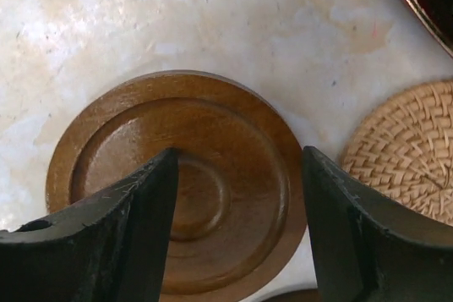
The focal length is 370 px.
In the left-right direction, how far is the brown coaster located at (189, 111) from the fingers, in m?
left 0.020 metres
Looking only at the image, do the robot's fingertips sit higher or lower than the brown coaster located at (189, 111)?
lower
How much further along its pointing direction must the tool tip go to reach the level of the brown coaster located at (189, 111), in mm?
12 millimetres
